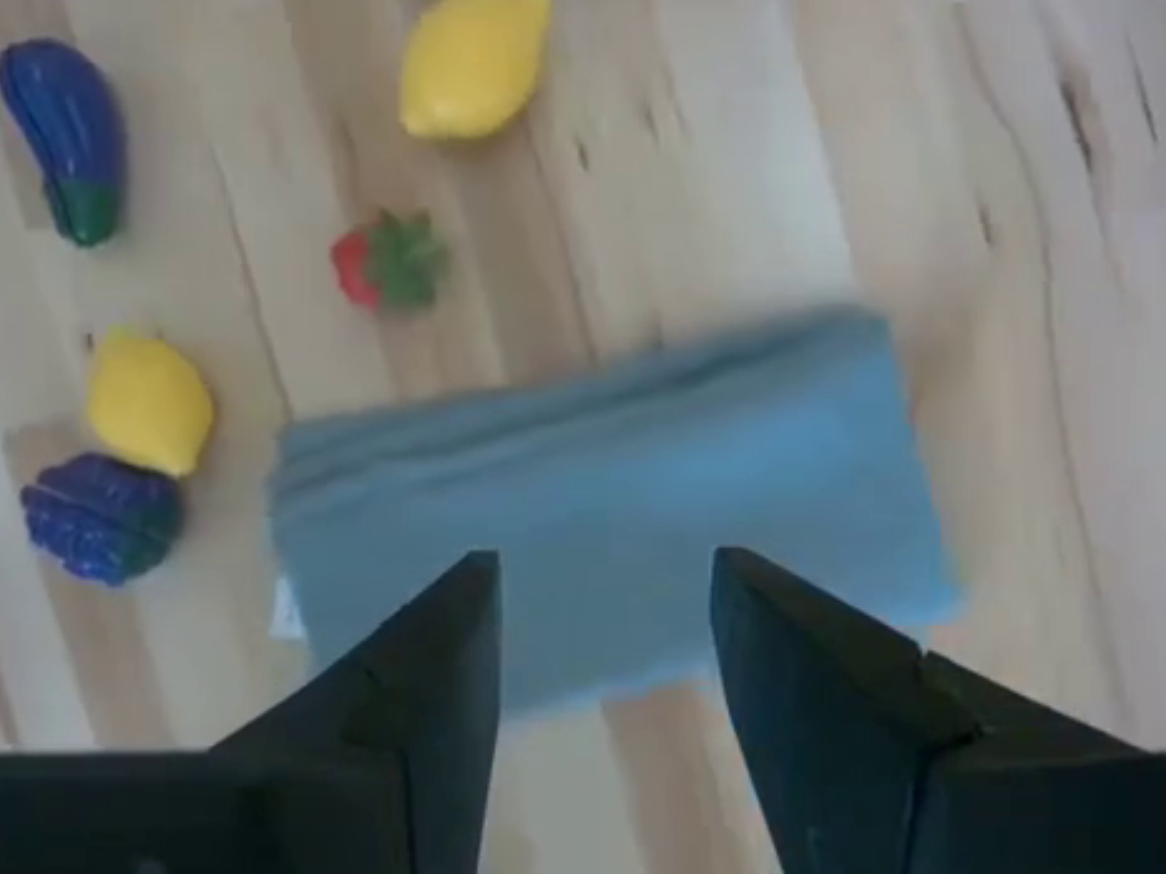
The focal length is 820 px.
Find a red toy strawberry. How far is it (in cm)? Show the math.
Location: (390, 257)
Opposite edges: (332, 259), (446, 259)
Apparent size = 446 - 332 = 114 px
Physical size ~ 4.2 cm
Distance from the camera = focal length * physical size / apparent size = 820 * 4.2 / 114 = 30.2 cm
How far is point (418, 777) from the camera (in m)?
0.061
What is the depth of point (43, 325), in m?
0.339
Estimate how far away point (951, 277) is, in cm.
28.3
